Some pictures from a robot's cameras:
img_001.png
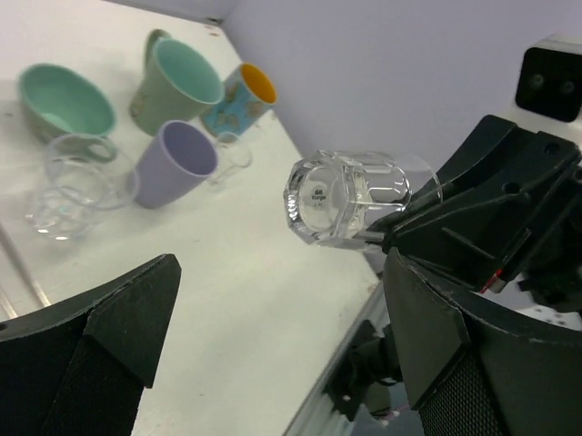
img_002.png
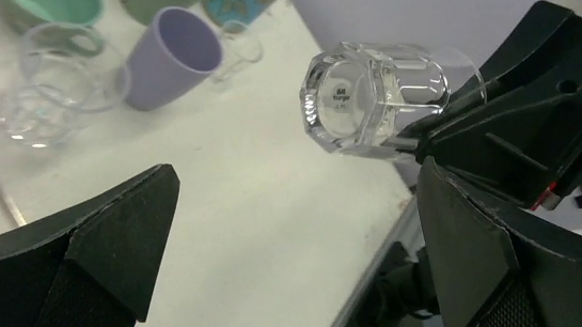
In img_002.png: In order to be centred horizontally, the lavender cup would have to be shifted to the right.
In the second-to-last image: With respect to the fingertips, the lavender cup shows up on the left side of the frame.
